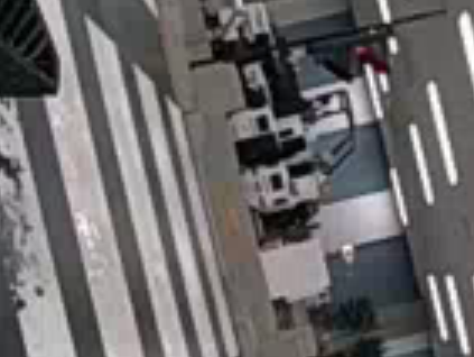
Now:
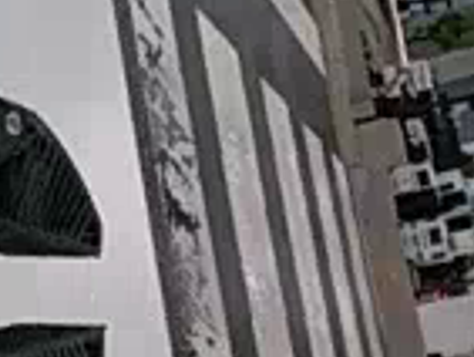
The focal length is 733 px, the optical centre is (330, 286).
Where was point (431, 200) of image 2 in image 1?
[272, 146]
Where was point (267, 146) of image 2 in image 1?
[95, 89]
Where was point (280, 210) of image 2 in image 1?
[112, 155]
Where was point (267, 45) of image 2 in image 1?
out of view
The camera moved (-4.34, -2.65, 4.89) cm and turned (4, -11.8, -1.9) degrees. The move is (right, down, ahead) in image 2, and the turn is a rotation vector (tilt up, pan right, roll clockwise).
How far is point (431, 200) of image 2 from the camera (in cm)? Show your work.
Match in image 1: (272, 146)
Lens distortion: small
With the camera's turn undone = (272, 146) rotated by (-4, 11.8, 1.9) degrees = (427, 199)
Shift in x = 427 − 431 = -4 px, too small to triangulate
Depth by eye ≈ 952.3 cm
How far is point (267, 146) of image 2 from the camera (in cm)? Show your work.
Match in image 1: (95, 89)
Lens distortion: small
With the camera's turn undone = (95, 89) rotated by (-4, 11.8, 1.9) degrees = (261, 145)
Shift in x = 261 − 267 = -6 px, too small to triangulate
Depth by eye ≈ 412.9 cm
